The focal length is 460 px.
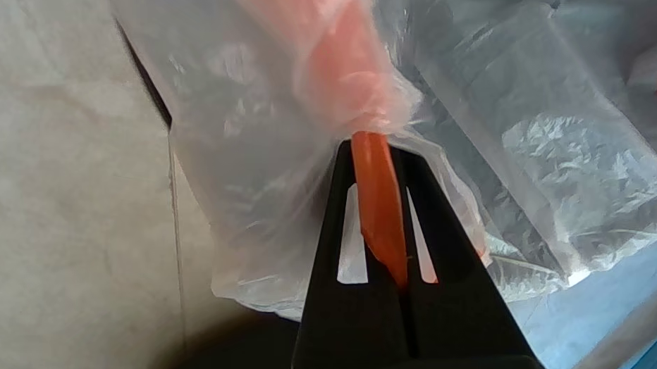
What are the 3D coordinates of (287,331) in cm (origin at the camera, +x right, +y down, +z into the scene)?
(-5.1, 18.1, 57.7)

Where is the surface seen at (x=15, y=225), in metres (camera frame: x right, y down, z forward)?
(-0.285, 0.037, 0.422)

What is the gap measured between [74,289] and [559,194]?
488 millimetres

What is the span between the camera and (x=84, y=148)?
1.317ft

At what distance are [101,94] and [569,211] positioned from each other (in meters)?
0.356

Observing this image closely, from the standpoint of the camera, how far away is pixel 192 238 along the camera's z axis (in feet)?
1.675

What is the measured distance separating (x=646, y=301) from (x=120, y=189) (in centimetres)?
111.3

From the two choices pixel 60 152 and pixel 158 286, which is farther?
pixel 158 286

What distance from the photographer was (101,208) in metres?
0.447

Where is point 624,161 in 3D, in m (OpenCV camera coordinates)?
(0.109, -0.009, 0.167)

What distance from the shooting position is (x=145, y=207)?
46.4cm

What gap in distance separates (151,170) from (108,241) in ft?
0.312

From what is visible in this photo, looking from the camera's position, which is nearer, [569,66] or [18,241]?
[569,66]

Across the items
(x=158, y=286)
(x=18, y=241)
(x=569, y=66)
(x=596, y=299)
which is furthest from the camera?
(x=596, y=299)

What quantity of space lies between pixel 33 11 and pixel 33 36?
0.019m

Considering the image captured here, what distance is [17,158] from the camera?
15.13 inches

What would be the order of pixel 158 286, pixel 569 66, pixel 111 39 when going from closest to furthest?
1. pixel 569 66
2. pixel 111 39
3. pixel 158 286

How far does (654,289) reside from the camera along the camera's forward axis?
3.307 feet

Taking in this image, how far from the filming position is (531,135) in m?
0.183

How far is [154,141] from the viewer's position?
0.422 metres

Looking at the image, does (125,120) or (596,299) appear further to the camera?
(596,299)

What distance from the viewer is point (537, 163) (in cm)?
18.0

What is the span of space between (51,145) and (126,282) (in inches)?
7.36
